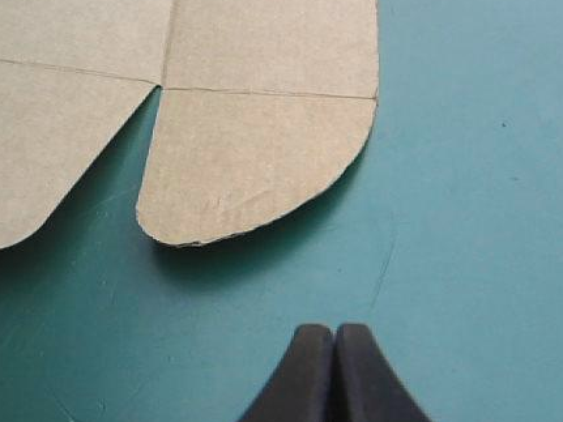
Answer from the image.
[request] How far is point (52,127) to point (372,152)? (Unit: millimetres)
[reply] 132 millimetres
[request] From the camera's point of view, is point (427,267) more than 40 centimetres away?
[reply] no
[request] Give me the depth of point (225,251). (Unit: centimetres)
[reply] 25.7 centimetres
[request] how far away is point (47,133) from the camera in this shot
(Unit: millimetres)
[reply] 267 millimetres
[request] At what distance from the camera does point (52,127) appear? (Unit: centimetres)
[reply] 26.8 centimetres
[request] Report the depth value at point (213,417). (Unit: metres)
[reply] 0.229 metres
